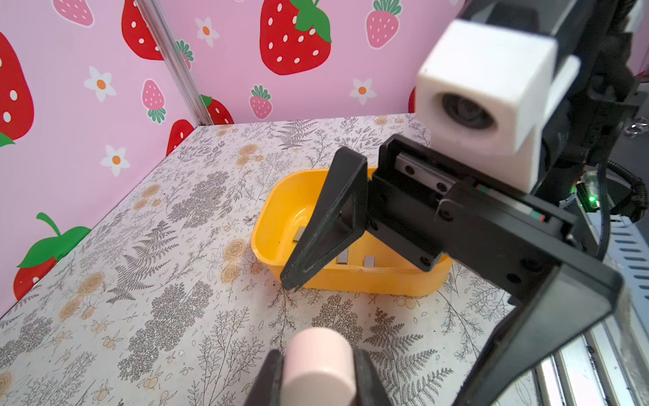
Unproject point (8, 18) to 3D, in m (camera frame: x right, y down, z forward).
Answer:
(-0.522, -0.286, 0.462)

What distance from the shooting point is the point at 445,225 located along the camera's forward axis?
151 millimetres

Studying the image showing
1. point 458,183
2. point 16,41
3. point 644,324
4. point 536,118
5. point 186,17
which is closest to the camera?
point 536,118

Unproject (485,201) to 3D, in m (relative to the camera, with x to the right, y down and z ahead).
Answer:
(0.076, -0.001, 0.138)

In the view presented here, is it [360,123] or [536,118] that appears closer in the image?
[536,118]

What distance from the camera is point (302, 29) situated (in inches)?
24.76

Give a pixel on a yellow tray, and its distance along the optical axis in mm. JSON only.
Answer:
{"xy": [364, 281], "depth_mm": 321}

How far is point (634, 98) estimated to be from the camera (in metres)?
0.20

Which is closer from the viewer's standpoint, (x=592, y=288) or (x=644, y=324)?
(x=592, y=288)

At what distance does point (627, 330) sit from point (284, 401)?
0.35 meters

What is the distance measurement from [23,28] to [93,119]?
0.16m

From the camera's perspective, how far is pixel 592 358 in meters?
0.27

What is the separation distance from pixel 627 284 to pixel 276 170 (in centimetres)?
50.8

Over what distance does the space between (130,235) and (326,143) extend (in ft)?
1.33

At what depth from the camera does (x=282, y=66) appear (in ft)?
2.29

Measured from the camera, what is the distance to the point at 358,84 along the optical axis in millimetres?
677

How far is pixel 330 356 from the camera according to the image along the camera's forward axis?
8.1 centimetres

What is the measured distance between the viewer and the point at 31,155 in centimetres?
49.6
